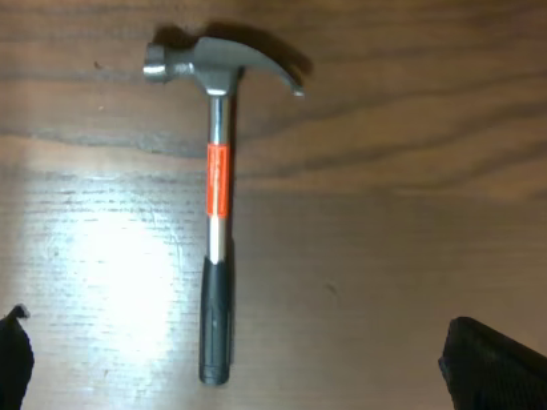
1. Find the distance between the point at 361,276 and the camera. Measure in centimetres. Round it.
23 centimetres.
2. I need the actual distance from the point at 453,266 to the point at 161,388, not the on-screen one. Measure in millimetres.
177 millimetres.
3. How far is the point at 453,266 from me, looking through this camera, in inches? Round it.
9 inches.
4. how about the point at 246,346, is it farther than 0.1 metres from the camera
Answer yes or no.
Yes.
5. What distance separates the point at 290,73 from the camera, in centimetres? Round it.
19 centimetres.
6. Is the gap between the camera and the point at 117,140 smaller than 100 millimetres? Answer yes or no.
No.
